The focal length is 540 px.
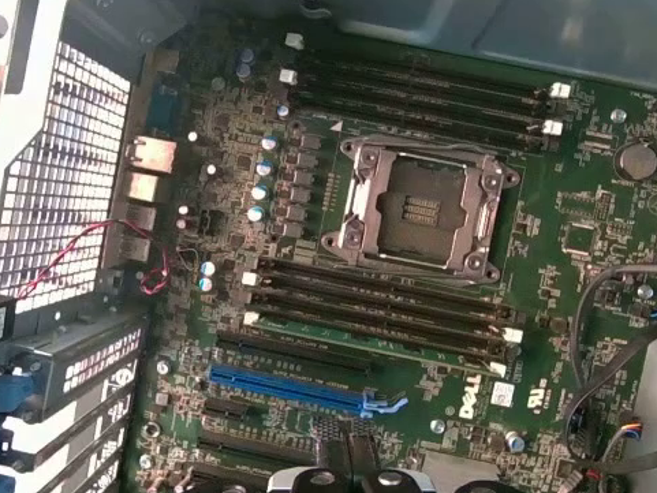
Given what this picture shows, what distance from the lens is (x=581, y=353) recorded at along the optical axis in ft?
1.018

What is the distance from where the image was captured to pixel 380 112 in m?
0.308

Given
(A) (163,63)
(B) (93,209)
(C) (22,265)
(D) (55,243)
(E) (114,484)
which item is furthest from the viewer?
(E) (114,484)

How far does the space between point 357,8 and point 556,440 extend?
0.876ft

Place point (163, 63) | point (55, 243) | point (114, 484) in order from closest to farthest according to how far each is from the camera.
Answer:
point (55, 243)
point (163, 63)
point (114, 484)

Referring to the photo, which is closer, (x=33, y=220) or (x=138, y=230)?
(x=33, y=220)

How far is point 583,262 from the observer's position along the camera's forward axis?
0.309 meters

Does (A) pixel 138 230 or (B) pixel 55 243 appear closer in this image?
(B) pixel 55 243

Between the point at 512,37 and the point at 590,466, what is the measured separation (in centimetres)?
23.6

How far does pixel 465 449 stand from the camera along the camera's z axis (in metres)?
0.317

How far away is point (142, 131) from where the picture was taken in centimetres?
29.3

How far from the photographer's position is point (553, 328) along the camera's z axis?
0.311 metres

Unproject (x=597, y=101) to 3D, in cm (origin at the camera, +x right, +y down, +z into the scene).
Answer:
(15.3, -8.3, 30.4)

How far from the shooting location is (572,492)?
311 millimetres

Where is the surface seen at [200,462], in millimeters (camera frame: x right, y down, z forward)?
(-77, 129, 324)

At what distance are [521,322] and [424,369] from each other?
0.201 feet

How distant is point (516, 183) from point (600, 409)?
0.138 metres

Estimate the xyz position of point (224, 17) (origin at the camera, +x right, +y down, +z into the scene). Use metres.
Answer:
(-0.061, -0.135, 0.309)

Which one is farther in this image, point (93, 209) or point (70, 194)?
point (93, 209)

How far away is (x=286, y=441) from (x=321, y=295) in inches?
3.56

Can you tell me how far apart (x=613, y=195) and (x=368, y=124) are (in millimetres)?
146

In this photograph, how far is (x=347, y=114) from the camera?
309 mm

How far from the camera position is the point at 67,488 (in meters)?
0.254
